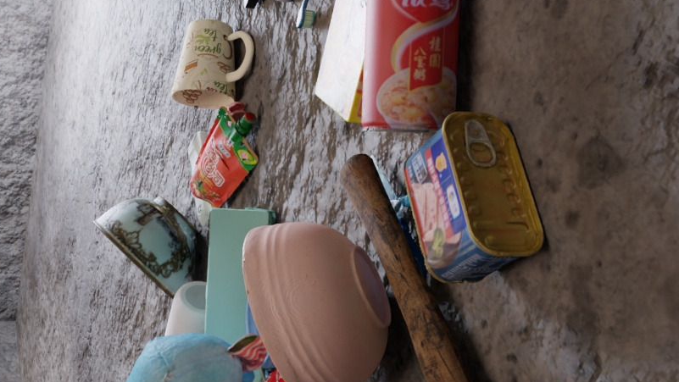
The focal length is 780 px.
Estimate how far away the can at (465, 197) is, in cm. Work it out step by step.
Edge pixels: (444, 118), (492, 272)
Real size ≈ 10.6 cm
Apparent size = sqrt((492 - 444)^2 + (272 - 118)^2) = 161 px
Distance = focal length * real size / apparent size = 780 * 10.6 / 161 = 51.4 cm
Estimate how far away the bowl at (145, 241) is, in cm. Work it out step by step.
Edge pixels: (112, 206), (189, 279)
Real size ≈ 14.9 cm
Apparent size = sqrt((189 - 112)^2 + (279 - 206)^2) = 106 px
Distance = focal length * real size / apparent size = 780 * 14.9 / 106 = 109.6 cm
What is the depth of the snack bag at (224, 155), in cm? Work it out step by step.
Edge pixels: (242, 103), (197, 198)
Real size ≈ 13.0 cm
Apparent size = sqrt((242 - 197)^2 + (198 - 103)^2) = 105 px
Distance = focal length * real size / apparent size = 780 * 13.0 / 105 = 96.6 cm
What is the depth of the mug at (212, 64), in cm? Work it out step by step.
Edge pixels: (223, 21), (202, 108)
Real size ≈ 11.2 cm
Apparent size = sqrt((223 - 202)^2 + (108 - 21)^2) = 89 px
Distance = focal length * real size / apparent size = 780 * 11.2 / 89 = 98.2 cm
